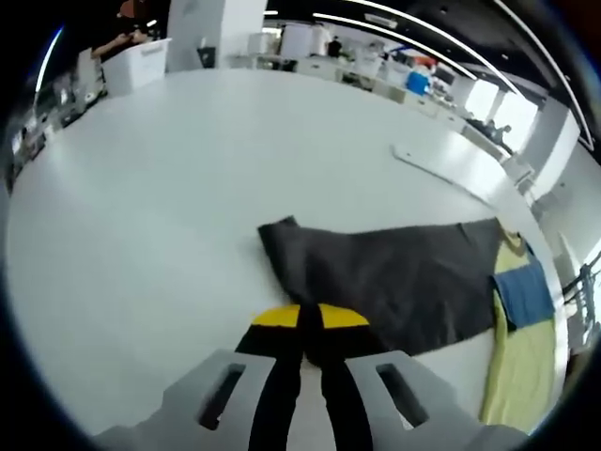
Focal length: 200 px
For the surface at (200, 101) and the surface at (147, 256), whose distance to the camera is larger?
surface at (200, 101)

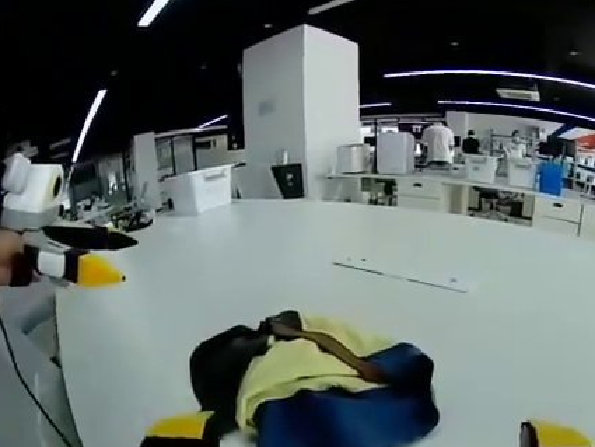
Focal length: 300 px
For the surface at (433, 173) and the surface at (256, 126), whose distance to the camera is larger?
surface at (256, 126)

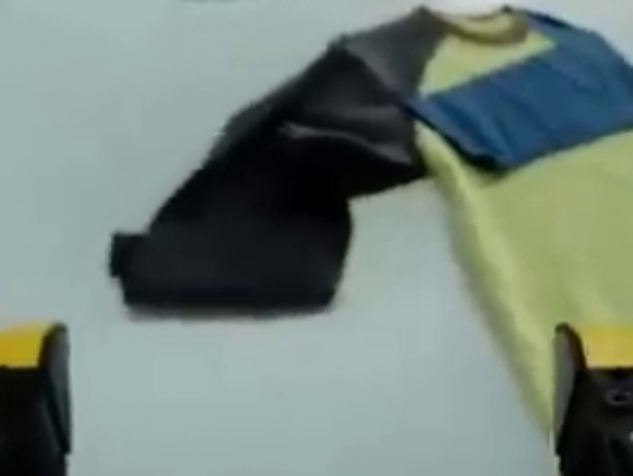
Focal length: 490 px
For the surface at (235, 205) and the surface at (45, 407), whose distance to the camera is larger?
surface at (235, 205)

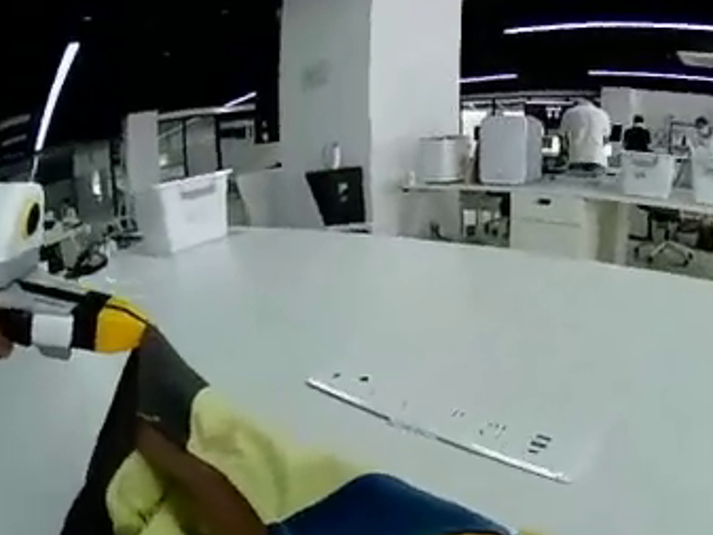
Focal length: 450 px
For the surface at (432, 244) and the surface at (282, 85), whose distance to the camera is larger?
surface at (282, 85)

